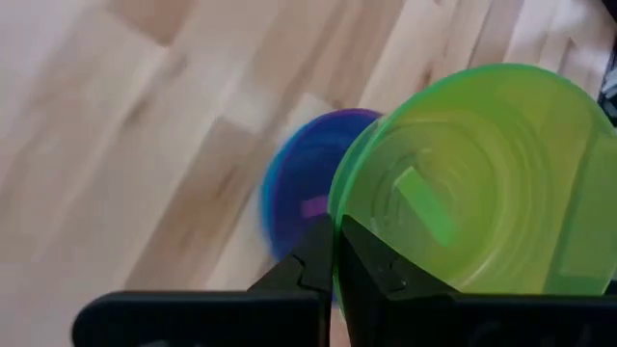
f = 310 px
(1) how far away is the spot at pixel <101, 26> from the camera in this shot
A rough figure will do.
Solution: 17cm
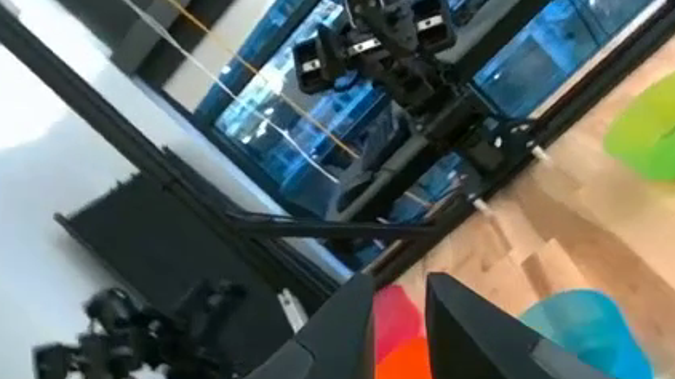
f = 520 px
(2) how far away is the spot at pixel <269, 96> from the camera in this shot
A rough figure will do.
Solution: 371cm
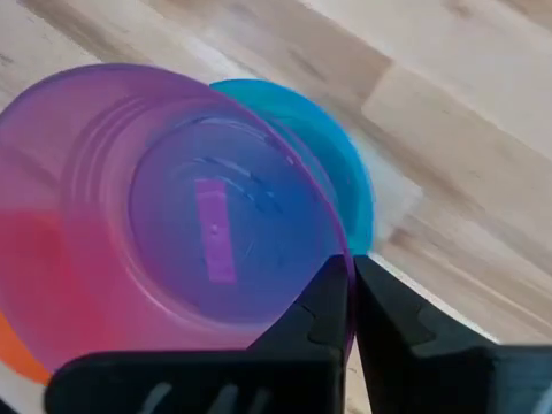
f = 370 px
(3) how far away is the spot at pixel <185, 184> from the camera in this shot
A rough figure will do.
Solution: 14cm
